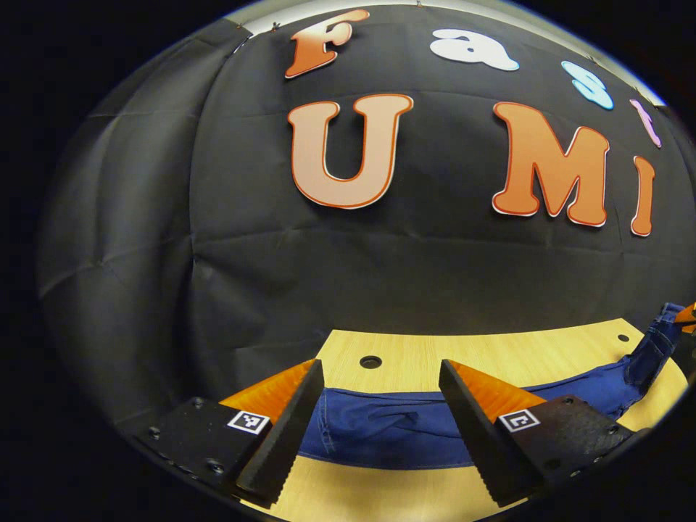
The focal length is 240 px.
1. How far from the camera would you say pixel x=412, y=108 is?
0.110 m or so.
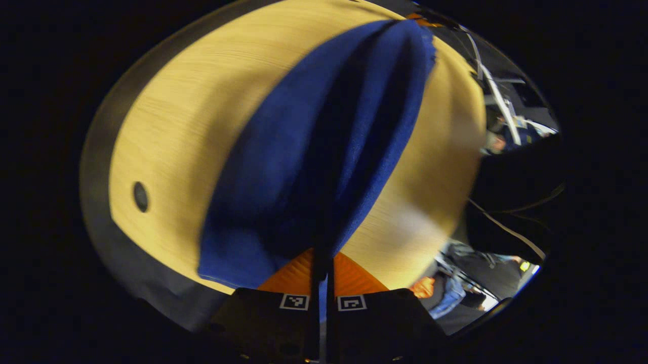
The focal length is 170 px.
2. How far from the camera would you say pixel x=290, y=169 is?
0.157 m or so.
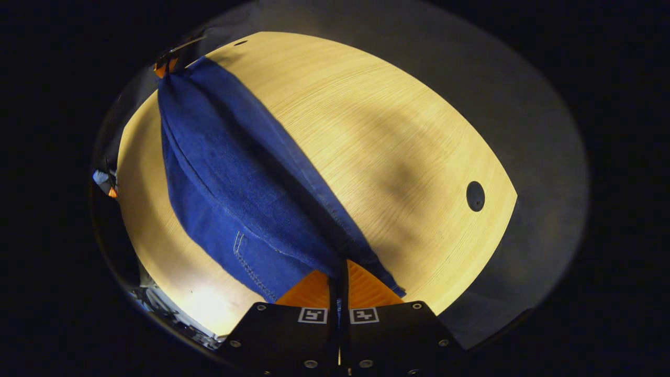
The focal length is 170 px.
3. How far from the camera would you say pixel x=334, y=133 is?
0.191 m or so.
